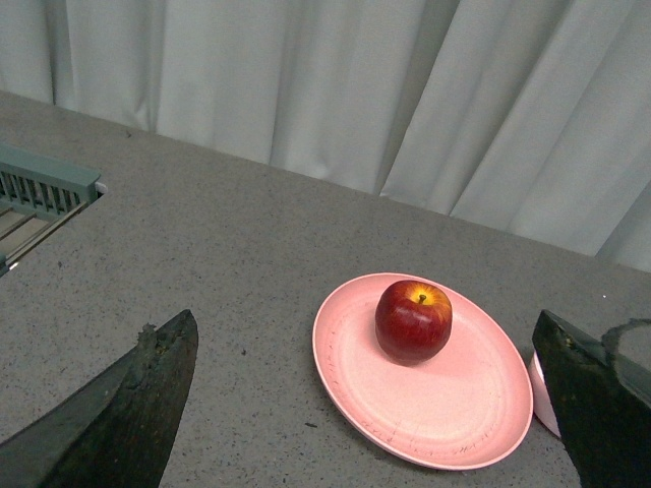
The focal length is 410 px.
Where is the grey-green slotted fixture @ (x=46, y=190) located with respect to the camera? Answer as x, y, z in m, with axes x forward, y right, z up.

(0.577, -0.400, 0.085)

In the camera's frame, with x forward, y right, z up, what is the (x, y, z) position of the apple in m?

(0.382, 0.084, -0.056)

